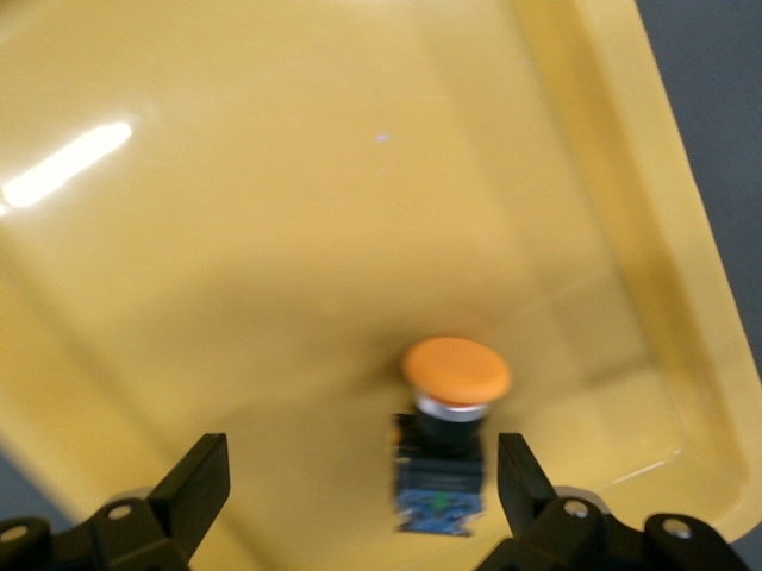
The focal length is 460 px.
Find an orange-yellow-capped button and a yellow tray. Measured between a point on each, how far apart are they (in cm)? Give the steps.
Orange-yellow-capped button: pixel (454, 369), depth ≈ 16.8 cm
Yellow tray: pixel (342, 181), depth ≈ 17.0 cm
Difference across the image ≈ 8.0 cm
Depth difference = 17.0 − 16.8 = 0.2 cm
Distance = √(difference across the image² + depth difference²) = √(8.0² + 0.2²) = 8.0 cm
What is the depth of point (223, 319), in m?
0.19
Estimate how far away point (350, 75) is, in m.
0.16
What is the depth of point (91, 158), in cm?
16.8
